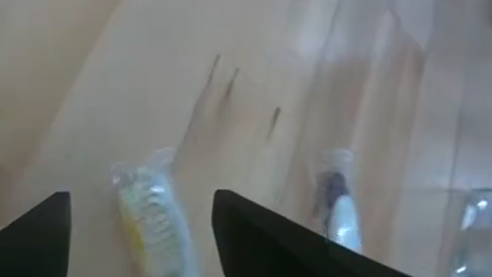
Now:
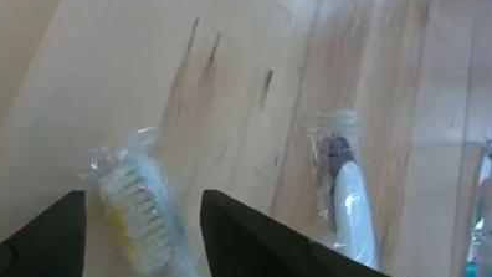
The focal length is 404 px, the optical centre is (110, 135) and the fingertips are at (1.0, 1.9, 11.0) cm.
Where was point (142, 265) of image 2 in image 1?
[153, 270]
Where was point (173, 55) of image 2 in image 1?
[194, 84]
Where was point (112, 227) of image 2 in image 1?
[127, 235]
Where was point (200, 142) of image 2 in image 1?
[213, 167]
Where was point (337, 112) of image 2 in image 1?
[336, 150]
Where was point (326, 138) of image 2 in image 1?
[325, 173]
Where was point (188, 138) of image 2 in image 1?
[202, 163]
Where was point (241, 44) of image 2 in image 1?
[255, 80]
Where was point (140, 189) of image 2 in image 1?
[154, 203]
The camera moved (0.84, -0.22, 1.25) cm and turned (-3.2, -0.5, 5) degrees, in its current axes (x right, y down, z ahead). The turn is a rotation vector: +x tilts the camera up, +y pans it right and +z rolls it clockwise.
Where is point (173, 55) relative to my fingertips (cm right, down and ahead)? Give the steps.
In image 1: (194, 84)
Lens distortion: small
Without the rotation = (194, 84) rotated by (3.2, 0.5, -5) degrees = (193, 53)
Disparity in x = 193 − 173 = 20 px
Pixels from centre = 193 − 110 = 83 px
Depth = (focal length × move right − pixels from centre × move ahead) / disparity = (404 × 0.84 − 83 × 1.25) / 20 = (339.36 − 103.75) / 20 = 235.61 / 20 = 11.8 cm
Right of the camera = (x − centre x) × depth / focal length = (173 − 110) × 11.8 / 404 = 1.8 cm
Down from the camera = (y − centre y) × depth / focal length = (55 − 135) × 11.8 / 404 = -2.3 cm
From the fingertips = (right, down, depth) − fingertips = (1.8, -2.3, 11.8) − (1.0, 1.9, 11.0) = (0.8, -4.2, 0.8) cm
Is that point where the fingertips would close? no
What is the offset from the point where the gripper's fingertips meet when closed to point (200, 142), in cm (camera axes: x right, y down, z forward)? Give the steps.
In image 1: (213, 167)
Lens distortion: small
Without the rotation = (213, 167) rotated by (3.2, 0.5, -5) degrees = (218, 135)
Disparity in x = 218 − 200 = 18 px
Pixels from centre = 218 − 110 = 108 px
Depth = (focal length × move right − pixels from centre × move ahead) / disparity = (404 × 0.84 − 108 × 1.25) / 18 = (339.36 − 135) / 18 = 204.36 / 18 = 11.4 cm
Right of the camera = (x − centre x) × depth / focal length = (200 − 110) × 11.4 / 404 = 2.5 cm
Down from the camera = (y − centre y) × depth / focal length = (142 − 135) × 11.4 / 404 = 0.2 cm
From the fingertips = (right, down, depth) − fingertips = (2.5, 0.2, 11.4) − (1.0, 1.9, 11.0) = (1.5, -1.7, 0.4) cm
Is that point where the fingertips would close? maybe
